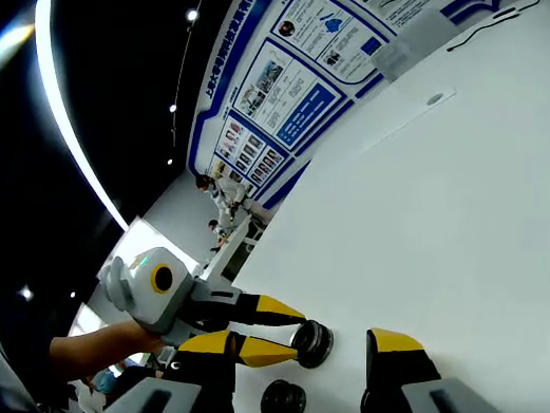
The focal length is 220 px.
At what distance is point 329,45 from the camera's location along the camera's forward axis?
1650 millimetres

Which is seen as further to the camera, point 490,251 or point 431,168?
point 431,168

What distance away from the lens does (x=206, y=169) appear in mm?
4241

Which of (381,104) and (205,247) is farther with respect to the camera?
(205,247)

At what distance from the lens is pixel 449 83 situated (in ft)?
0.93

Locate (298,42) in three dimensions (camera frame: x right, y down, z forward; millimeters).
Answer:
(169, -1622, 1757)

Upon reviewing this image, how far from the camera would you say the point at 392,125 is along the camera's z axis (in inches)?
16.26

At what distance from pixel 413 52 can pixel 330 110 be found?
163.1 cm

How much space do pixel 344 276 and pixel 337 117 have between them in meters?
2.35

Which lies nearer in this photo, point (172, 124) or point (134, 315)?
point (134, 315)

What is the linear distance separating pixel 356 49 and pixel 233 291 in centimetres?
216.8

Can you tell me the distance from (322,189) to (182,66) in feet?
9.63

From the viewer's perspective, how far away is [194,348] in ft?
0.25

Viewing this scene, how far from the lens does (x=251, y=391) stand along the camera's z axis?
0.19 metres

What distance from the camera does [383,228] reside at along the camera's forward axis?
0.700 ft

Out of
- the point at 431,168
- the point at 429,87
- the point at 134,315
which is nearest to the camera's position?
the point at 134,315

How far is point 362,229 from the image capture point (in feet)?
0.82

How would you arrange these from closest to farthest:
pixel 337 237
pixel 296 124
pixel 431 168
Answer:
pixel 431 168 < pixel 337 237 < pixel 296 124

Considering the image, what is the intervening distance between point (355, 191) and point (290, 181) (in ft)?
10.06

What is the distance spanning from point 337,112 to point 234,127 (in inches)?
59.65

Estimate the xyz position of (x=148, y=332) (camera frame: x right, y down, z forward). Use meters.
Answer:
(-0.157, 0.143, 0.204)

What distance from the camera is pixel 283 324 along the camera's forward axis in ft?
0.63

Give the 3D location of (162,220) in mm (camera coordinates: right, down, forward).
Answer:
(-2275, 226, 4068)
